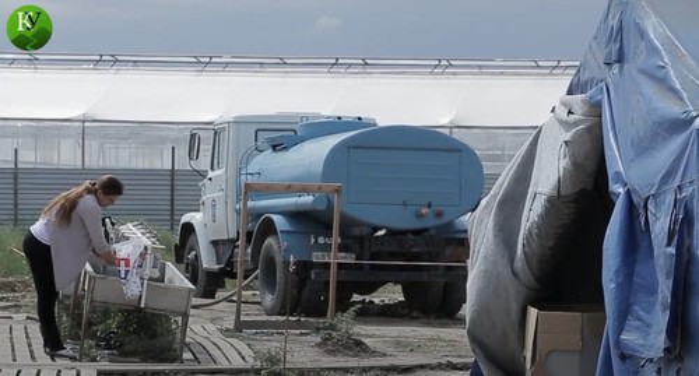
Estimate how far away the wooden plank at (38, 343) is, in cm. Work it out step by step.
Edges: (28, 323), (44, 362)
Actual size ≈ 39.7 cm
Apparent size = √((44 − 28)² + (362 − 323)²) = 42 px
Focal length ≈ 1520 px
Distance from the camera = focal length × actual size / apparent size = 1520 × 39.7 / 42 = 1436.8 cm
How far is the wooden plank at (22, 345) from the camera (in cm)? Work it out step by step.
Edges: (16, 324), (24, 362)
Actual size ≈ 36.2 cm
Apparent size = √((24 − 16)² + (362 − 324)²) = 39 px
Distance from the camera = focal length × actual size / apparent size = 1520 × 36.2 / 39 = 1410.9 cm
